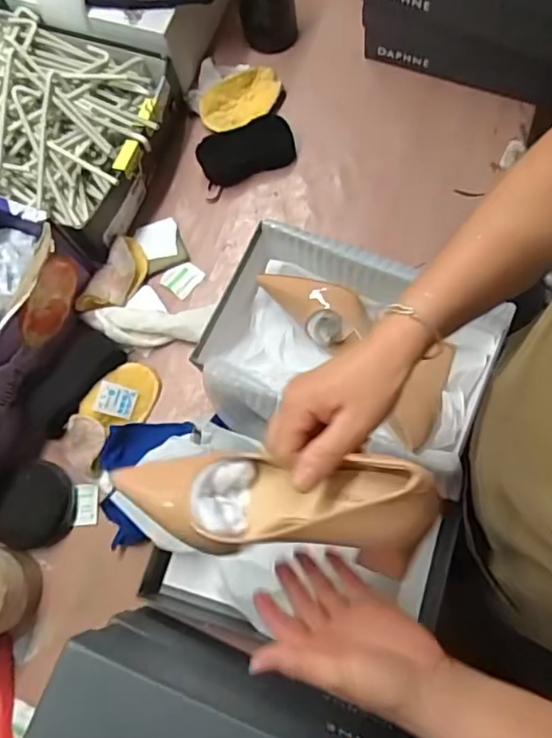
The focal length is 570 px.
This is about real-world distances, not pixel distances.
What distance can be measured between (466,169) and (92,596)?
683mm

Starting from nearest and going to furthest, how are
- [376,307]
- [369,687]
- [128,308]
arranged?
1. [369,687]
2. [376,307]
3. [128,308]

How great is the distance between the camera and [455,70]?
2.381ft

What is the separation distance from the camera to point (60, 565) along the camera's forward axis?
26.28 inches

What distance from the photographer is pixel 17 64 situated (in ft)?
2.27

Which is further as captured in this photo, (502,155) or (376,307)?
(502,155)

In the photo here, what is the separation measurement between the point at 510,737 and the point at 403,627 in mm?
94

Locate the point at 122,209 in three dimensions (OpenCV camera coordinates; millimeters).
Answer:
(-185, -196, 706)

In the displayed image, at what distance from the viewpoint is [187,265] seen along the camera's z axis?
731mm

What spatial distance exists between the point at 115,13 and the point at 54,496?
22.90 inches

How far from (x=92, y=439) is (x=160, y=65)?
0.47m

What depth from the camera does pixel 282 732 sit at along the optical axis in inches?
17.28

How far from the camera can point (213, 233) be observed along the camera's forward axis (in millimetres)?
744

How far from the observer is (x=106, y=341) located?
0.68 metres

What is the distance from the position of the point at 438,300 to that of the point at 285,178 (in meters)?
0.43

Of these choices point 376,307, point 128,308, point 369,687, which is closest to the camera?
point 369,687

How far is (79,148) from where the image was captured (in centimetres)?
69.1

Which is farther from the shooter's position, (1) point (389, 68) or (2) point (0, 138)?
(1) point (389, 68)

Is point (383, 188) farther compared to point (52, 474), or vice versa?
point (383, 188)

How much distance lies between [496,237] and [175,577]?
487mm

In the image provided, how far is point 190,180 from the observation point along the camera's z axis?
2.459 feet

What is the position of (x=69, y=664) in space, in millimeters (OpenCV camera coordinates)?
(-153, 221, 451)

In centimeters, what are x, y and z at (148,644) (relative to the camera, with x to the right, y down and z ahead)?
(-10.9, 23.9, 51.8)
